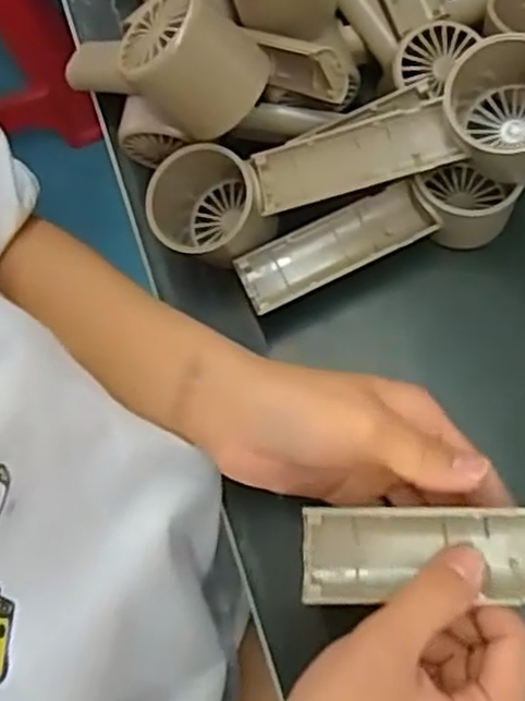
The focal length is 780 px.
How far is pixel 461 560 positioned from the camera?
11.82 inches

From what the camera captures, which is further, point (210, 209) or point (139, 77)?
point (210, 209)

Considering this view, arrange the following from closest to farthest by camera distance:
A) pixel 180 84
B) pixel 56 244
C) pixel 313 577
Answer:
1. pixel 313 577
2. pixel 180 84
3. pixel 56 244

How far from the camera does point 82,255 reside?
0.408 m

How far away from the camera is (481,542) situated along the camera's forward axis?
0.309 meters

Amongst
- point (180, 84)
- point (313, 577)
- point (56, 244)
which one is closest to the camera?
point (313, 577)

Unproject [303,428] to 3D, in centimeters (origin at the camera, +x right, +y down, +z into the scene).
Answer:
(1.6, 2.9, 30.9)

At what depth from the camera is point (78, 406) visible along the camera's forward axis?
0.944 ft

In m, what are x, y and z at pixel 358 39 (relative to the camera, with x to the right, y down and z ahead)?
(0.056, -0.180, 0.429)

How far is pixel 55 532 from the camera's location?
0.268 m

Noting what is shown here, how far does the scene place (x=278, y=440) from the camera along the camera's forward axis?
1.035 feet

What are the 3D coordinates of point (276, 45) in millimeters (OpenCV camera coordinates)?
(7, -154, 377)

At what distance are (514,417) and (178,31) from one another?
26.1cm

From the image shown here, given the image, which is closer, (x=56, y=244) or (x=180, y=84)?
(x=180, y=84)

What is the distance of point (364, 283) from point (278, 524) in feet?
0.449

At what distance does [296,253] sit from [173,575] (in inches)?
6.79

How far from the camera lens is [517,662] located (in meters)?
0.288

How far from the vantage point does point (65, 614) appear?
10.67 inches

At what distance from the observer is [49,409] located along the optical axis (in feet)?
0.900

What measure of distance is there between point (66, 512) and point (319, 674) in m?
0.108

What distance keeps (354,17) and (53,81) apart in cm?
92.1

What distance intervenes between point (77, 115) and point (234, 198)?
36.51 inches
